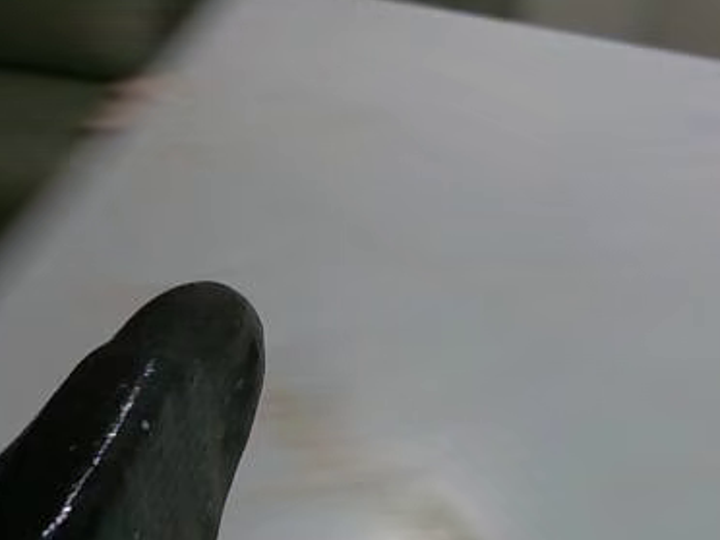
Q1. Out of the surface at column 399, row 26 and the surface at column 59, row 407, which is closer in?
A1. The surface at column 59, row 407

Q2. quick q: the surface at column 324, row 448 under 11 cm from the cam?
A2. Nope

Q3. Is the surface at column 132, row 434 in front of the surface at column 268, row 0, as seen from the camera?
A3. Yep

Q4. Distance of the surface at column 70, row 442 from the lens in cm?
A4. 6.7 cm

Q5. I'd like the distance from the camera to the surface at column 550, row 304. Report lengths in cm.
A5. 33.2 cm

Q6. How far apart are the surface at column 268, row 0 and the surface at column 324, row 448 in real space, point to point in cm?
A6. 75.2 cm

